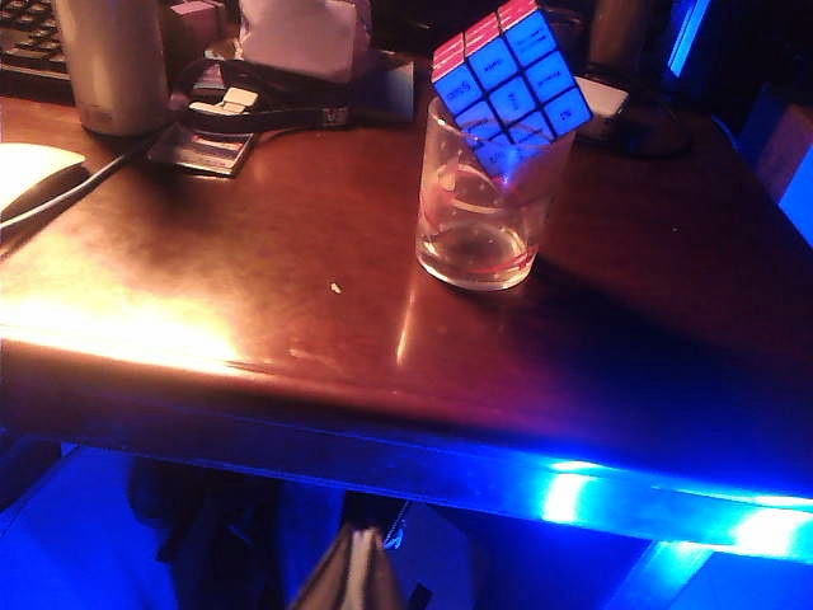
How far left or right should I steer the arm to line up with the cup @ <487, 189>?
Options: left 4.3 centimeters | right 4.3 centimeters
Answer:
right 4.3 centimeters
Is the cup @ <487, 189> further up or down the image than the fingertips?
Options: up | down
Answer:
up
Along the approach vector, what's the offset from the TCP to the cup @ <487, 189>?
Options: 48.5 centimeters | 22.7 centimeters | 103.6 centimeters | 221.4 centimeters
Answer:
22.7 centimeters
